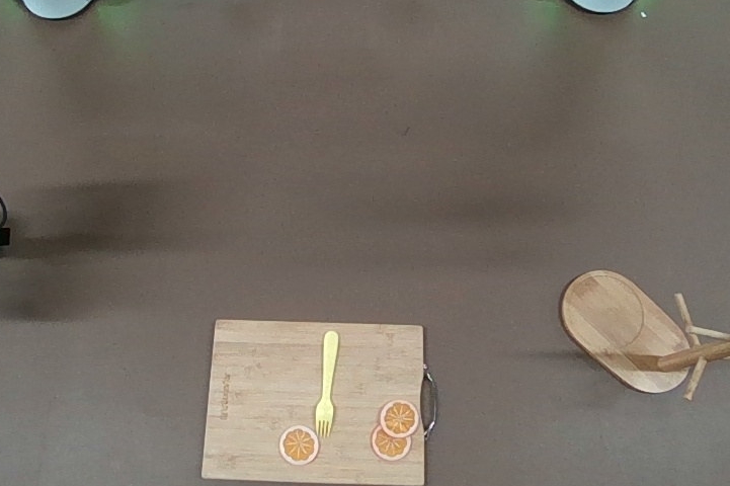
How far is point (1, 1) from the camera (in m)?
1.30
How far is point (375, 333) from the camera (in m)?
1.05
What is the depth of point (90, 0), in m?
1.30
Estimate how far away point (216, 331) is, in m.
1.07
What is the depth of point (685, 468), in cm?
99.0
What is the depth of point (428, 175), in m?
1.16
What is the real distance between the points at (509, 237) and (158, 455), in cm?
65.9
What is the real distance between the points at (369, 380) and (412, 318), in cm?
12.4
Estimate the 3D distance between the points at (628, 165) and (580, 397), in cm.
41.6
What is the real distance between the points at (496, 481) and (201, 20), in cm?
95.8
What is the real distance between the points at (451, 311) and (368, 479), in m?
0.29
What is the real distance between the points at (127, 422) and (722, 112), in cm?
115.1
